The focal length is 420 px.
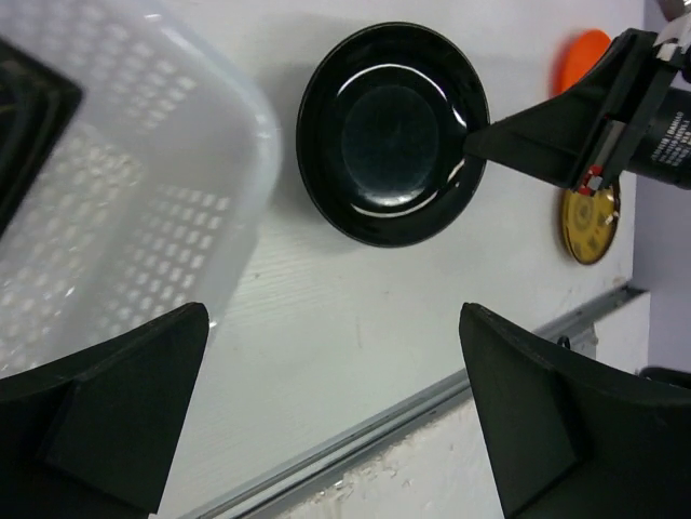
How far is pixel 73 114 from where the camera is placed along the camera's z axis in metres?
0.210

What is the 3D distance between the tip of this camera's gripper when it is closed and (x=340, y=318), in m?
0.217

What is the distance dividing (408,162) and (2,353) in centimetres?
27.2

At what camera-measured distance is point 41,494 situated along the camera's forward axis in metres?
0.073

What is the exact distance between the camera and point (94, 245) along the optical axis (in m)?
0.249

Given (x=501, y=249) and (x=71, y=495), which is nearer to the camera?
(x=71, y=495)

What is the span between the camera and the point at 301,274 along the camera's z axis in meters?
0.337

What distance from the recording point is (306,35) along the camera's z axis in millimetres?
312

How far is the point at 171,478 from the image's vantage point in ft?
0.975

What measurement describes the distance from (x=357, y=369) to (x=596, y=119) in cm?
26.7

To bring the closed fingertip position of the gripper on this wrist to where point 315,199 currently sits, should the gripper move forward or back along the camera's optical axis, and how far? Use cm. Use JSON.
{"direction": "forward", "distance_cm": 12.1}

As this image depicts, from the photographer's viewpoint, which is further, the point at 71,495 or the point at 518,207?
the point at 518,207

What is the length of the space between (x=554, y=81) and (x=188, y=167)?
46.1 centimetres

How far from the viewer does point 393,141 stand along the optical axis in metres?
0.293

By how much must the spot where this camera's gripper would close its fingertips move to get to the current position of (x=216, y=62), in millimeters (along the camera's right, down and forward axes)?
(-51, -104, 31)

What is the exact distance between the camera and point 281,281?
32.7cm

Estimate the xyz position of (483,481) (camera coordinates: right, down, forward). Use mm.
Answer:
(166, 266, 515)

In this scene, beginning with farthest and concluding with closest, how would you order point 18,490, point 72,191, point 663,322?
point 663,322 > point 72,191 > point 18,490

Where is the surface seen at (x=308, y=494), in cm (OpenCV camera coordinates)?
(-3.5, 20.1, 36.7)

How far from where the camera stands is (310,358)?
13.85 inches

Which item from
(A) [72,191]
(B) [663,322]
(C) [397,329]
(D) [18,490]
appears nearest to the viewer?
(D) [18,490]

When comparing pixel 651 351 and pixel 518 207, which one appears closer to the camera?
pixel 518 207

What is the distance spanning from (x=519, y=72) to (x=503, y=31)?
0.048m

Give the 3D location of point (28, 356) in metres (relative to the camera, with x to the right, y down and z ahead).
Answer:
(-0.182, 0.052, 0.238)

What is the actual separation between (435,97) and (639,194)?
592 millimetres

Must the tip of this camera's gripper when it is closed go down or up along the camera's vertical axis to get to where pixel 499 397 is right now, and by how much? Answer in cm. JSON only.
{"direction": "down", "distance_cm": 1.9}

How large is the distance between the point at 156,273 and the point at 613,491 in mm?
211
